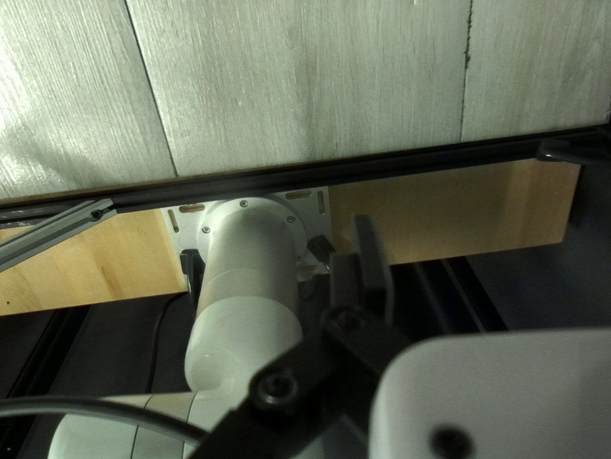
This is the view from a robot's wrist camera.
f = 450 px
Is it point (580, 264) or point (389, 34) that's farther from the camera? point (580, 264)
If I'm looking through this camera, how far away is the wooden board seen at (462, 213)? 53.4 cm
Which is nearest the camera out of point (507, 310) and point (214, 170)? point (214, 170)
